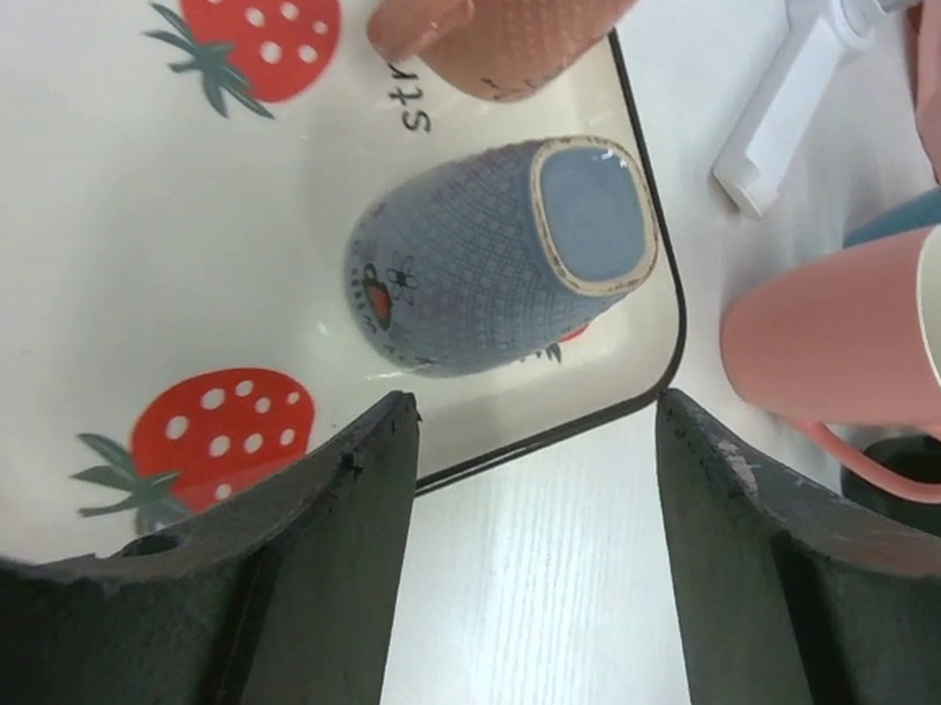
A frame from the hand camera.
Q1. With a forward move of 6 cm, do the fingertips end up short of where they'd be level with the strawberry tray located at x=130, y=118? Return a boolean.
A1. true

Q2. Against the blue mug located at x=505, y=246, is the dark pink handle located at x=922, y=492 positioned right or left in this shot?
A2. right

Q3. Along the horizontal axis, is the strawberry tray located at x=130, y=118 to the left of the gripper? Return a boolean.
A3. true

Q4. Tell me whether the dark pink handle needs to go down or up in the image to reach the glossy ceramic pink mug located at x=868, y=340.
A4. up

